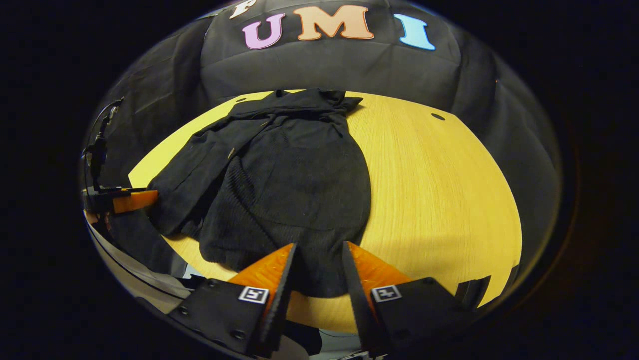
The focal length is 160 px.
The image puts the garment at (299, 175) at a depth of 23.3 cm.
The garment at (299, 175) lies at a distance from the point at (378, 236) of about 14.1 cm.
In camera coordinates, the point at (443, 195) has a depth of 20.6 cm.
